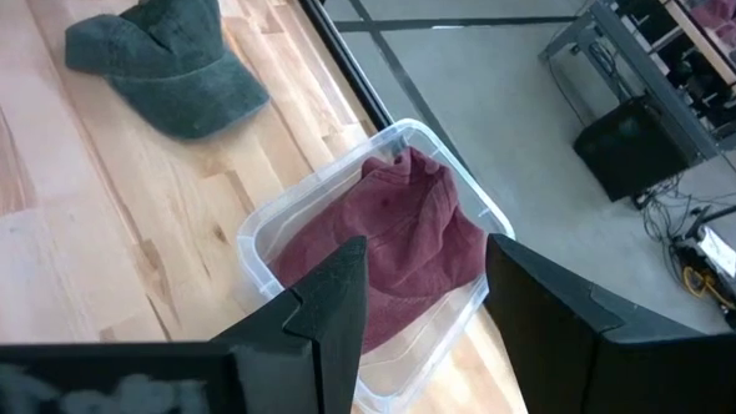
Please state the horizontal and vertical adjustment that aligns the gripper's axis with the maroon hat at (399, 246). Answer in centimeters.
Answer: 0.9 centimeters to the left, then 13.3 centimeters down
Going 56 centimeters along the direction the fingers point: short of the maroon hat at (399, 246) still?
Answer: no
